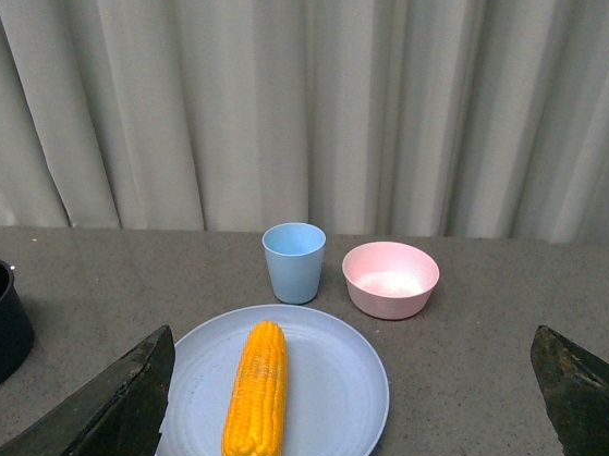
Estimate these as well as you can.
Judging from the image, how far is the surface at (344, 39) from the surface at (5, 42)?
A string stretched from the surface at (344, 39) to the surface at (5, 42) would measure 45.9 cm.
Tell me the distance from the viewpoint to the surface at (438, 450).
The distance between the lens and the surface at (438, 450) is 37.4 cm.
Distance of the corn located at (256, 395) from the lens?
The corn located at (256, 395) lies at roughly 36.4 cm from the camera.
